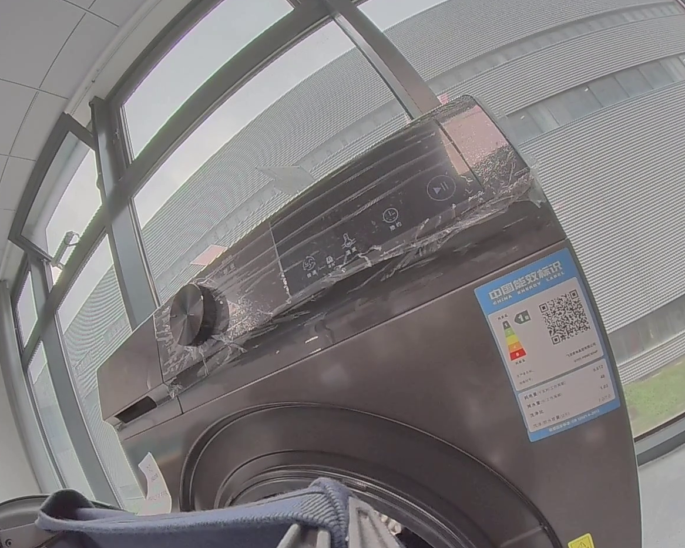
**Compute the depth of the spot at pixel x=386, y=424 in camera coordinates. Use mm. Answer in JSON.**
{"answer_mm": 208}

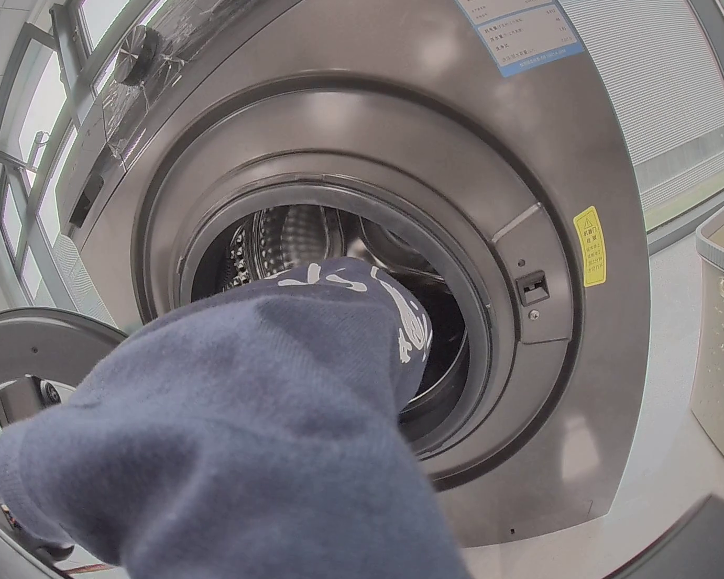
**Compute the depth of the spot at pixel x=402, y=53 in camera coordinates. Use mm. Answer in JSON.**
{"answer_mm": 137}

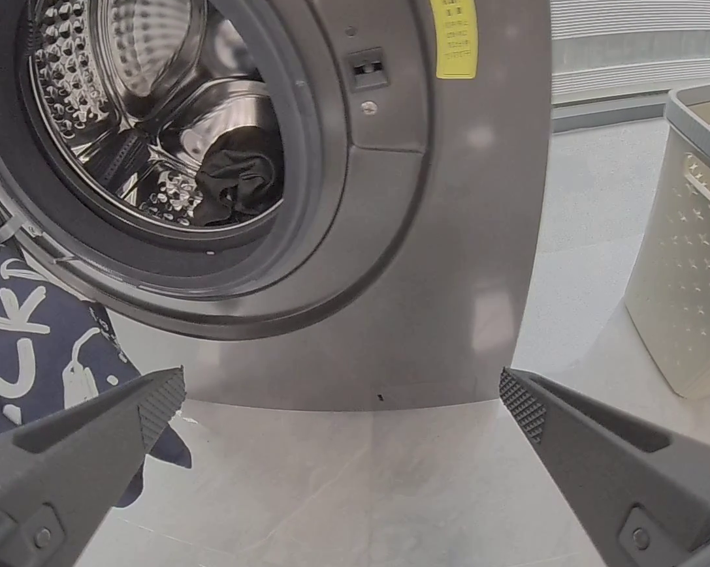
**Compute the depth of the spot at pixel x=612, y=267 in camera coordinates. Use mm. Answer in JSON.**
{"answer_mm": 551}

